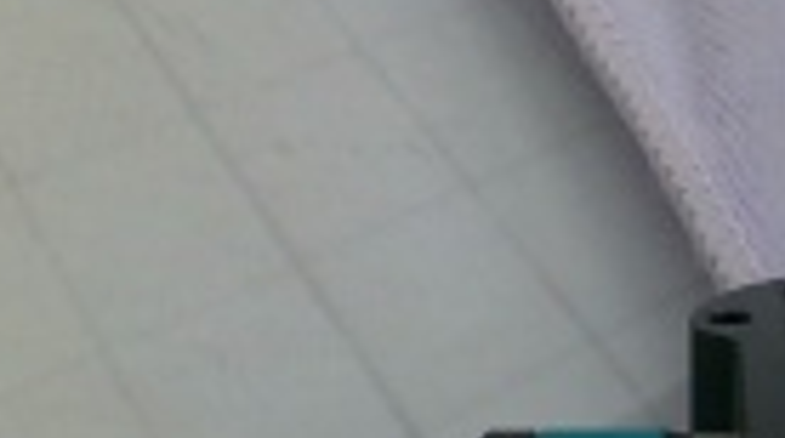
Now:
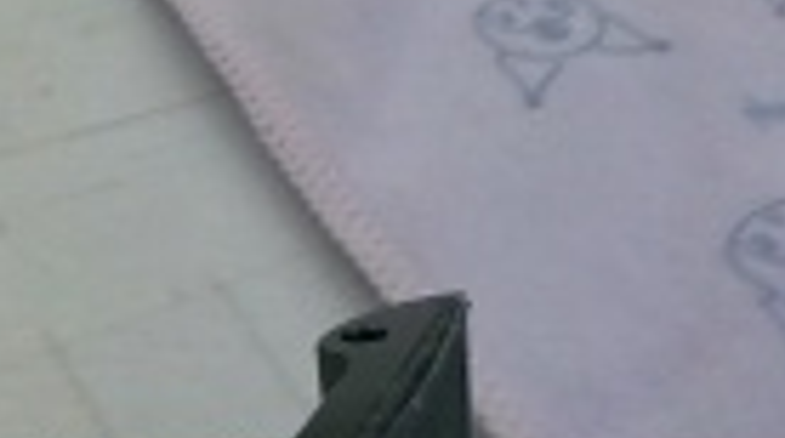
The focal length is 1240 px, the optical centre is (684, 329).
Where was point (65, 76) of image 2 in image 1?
out of view
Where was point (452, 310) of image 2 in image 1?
on the gripper
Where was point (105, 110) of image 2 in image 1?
out of view
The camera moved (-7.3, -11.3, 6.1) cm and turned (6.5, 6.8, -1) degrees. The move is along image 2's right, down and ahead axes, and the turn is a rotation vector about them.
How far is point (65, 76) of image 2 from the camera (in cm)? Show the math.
Match in image 1: out of view, so can't triangulate
Depth ≈ 16.6 cm
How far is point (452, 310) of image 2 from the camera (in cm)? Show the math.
Match in image 1: it moves with the camera, so can't triangulate
Depth ≈ 9.6 cm
